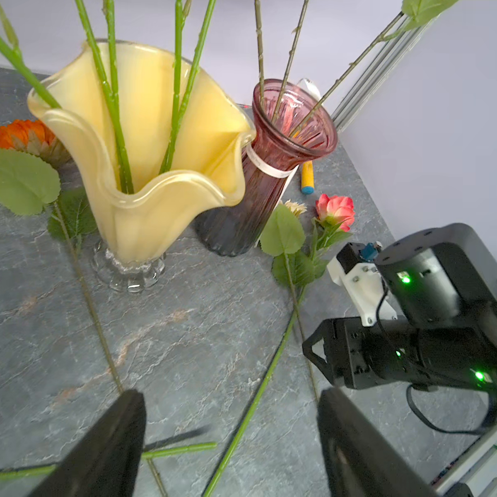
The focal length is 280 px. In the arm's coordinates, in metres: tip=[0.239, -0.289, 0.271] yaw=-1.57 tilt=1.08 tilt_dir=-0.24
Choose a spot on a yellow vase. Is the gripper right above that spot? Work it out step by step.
Yellow vase: pixel (211, 123)
Spot straight below the gripper: (130, 423)
Error right in the picture: about 0.004 m
Error up in the picture: about 0.197 m
Picture right, in the arm's axes = (cos(yaw), sin(yaw)) = (cos(-1.57), sin(-1.57)) = (0.001, -1.000)
Picture up, in the arm's axes = (-sin(yaw), cos(yaw)) = (1.000, 0.001)
Move = error right * picture right + error up * picture up = 0.004 * (0.001, -1.000) + 0.197 * (1.000, 0.001) = (0.197, -0.004) m
Target = tip + move = (0.239, -0.289) + (0.197, -0.004) = (0.436, -0.293) m
Length of the move = sqrt(0.197^2 + (-0.004)^2) = 0.197 m
Lined up (within 0.02 m)? 0.197 >= 0.02, so no
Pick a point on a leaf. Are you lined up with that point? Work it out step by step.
Leaf: pixel (21, 180)
Spot straight below the gripper: (130, 423)
Error right in the picture: about -0.169 m
Error up in the picture: about 0.229 m
Picture right, in the arm's axes = (cos(yaw), sin(yaw)) = (cos(-1.57), sin(-1.57)) = (0.001, -1.000)
Picture up, in the arm's axes = (-sin(yaw), cos(yaw)) = (1.000, 0.001)
Move = error right * picture right + error up * picture up = -0.169 * (0.001, -1.000) + 0.229 * (1.000, 0.001) = (0.229, 0.169) m
Target = tip + move = (0.239, -0.289) + (0.229, 0.169) = (0.468, -0.120) m
Length of the move = sqrt(0.229^2 + 0.169^2) = 0.285 m
Lined up (within 0.02 m)? 0.285 >= 0.02, so no
